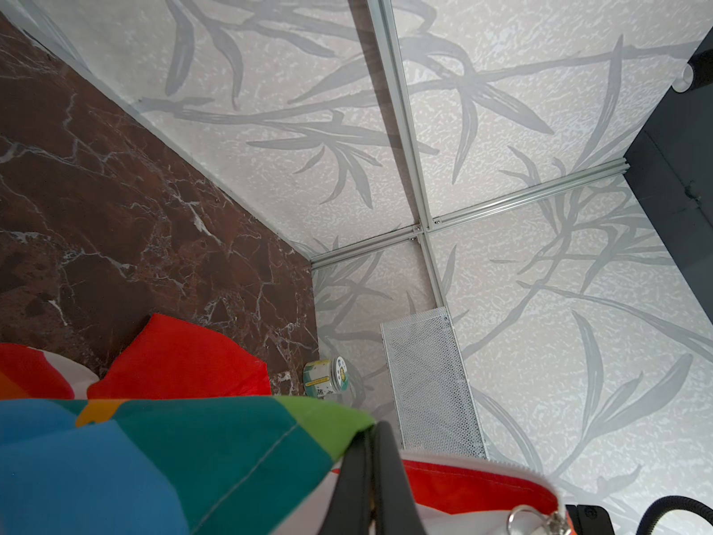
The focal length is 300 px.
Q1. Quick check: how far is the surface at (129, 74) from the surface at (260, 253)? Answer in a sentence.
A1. The segment joining the surface at (129, 74) and the surface at (260, 253) has a length of 352 mm.

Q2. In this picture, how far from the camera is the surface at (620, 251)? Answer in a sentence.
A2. Along the camera's viewing axis, the surface at (620, 251) is 751 mm out.

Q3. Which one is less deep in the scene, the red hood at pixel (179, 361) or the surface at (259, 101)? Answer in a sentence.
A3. In the comparison between the red hood at pixel (179, 361) and the surface at (259, 101), the closer to the camera is the red hood at pixel (179, 361).

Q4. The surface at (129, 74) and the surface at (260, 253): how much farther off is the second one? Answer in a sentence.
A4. Taking the surface at (129, 74) as the reference, the surface at (260, 253) is farther away by 246 mm.

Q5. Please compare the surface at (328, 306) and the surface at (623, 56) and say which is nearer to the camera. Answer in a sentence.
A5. Of the surface at (328, 306) and the surface at (623, 56), nearest the camera position is the surface at (623, 56).

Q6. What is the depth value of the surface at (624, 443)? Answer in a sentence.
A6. The z-distance from the camera to the surface at (624, 443) is 633 mm.

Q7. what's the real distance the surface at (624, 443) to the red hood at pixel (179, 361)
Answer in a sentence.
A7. Measured point to point, the surface at (624, 443) and the red hood at pixel (179, 361) are 888 mm apart.

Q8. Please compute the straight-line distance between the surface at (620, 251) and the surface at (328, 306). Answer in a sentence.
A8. distance from the surface at (620, 251) to the surface at (328, 306) is roughly 830 mm

